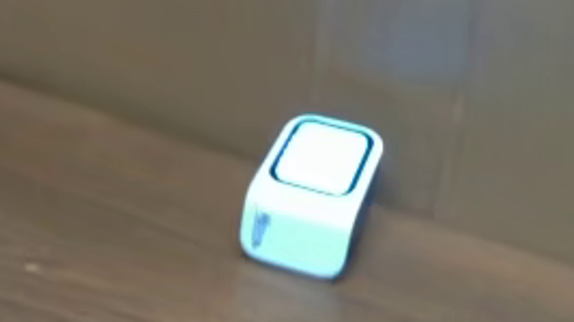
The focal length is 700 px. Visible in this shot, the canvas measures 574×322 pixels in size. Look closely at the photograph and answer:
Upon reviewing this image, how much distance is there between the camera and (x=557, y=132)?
592 mm

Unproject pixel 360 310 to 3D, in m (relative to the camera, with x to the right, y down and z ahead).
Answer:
(0.056, 0.112, 0.525)

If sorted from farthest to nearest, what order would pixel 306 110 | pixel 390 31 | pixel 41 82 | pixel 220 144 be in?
1. pixel 41 82
2. pixel 220 144
3. pixel 306 110
4. pixel 390 31

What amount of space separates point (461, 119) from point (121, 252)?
1.044ft

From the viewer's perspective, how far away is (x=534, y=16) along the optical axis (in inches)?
22.48

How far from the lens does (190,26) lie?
0.742 m

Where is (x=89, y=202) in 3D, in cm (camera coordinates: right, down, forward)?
(-17.4, 3.7, 63.0)

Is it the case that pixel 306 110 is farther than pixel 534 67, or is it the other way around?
pixel 306 110

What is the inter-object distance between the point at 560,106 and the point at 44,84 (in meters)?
0.609

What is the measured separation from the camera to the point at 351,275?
566 millimetres

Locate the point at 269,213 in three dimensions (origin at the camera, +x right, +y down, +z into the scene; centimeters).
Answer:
(-1.2, 4.1, 55.1)

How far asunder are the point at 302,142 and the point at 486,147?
172 mm

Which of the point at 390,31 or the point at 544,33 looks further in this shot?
the point at 390,31

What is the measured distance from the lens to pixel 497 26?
588 mm

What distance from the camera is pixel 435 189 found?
66.5 cm

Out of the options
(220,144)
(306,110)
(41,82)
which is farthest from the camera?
(41,82)

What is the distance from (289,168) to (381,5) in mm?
181

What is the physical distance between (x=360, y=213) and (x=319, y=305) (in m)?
0.088

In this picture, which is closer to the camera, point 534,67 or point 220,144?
point 534,67

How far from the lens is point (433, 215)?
67.7cm

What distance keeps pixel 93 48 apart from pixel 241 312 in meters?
0.434

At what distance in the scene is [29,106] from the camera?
0.821 meters

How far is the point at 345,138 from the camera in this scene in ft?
1.970
